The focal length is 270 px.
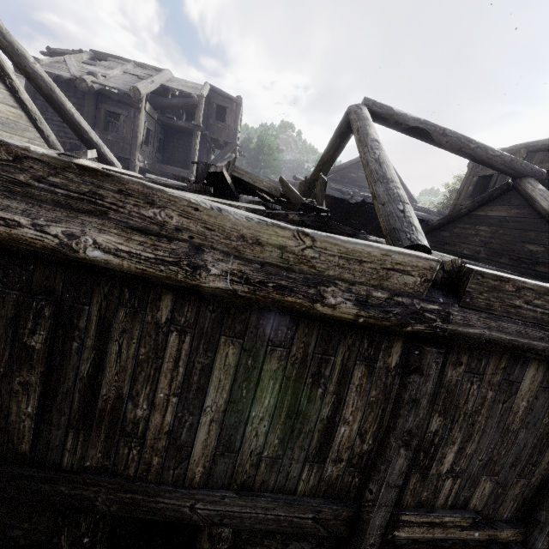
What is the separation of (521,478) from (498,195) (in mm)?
7116

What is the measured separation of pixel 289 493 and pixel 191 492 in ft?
3.49

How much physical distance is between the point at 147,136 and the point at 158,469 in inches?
679

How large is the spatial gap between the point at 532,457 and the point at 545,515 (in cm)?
86

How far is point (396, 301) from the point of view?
8.81 ft

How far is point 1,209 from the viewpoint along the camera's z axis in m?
2.11

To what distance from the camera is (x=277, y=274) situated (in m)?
2.51

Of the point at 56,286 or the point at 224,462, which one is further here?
the point at 224,462

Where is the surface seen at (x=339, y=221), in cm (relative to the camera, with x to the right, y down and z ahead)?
(255, -208, 1083)

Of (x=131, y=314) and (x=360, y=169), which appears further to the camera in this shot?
(x=360, y=169)

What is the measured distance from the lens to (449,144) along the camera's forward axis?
22.6ft

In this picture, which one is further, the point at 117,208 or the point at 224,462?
the point at 224,462

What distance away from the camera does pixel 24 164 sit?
214 centimetres

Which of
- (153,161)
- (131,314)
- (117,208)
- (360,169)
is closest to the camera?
(117,208)

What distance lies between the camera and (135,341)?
8.37 ft

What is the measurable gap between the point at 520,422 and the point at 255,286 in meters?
3.50

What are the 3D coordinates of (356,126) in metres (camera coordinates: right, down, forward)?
(1.75, -3.17, 5.88)

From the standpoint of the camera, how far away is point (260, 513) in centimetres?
300

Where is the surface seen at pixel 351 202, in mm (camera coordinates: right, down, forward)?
(2596, -2451, 9281)

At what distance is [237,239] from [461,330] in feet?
7.92

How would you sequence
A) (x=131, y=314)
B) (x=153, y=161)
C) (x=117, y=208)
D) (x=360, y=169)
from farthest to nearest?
(x=360, y=169) > (x=153, y=161) > (x=131, y=314) > (x=117, y=208)

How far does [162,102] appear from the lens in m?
15.9

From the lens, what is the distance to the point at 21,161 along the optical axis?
2.13 meters
